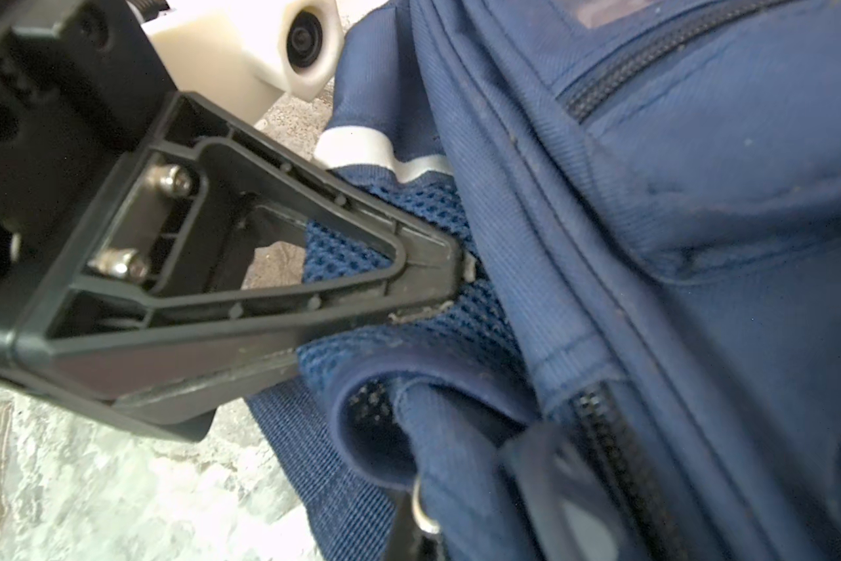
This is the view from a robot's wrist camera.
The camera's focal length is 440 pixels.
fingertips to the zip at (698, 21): 12 centimetres
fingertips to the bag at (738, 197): 8 centimetres
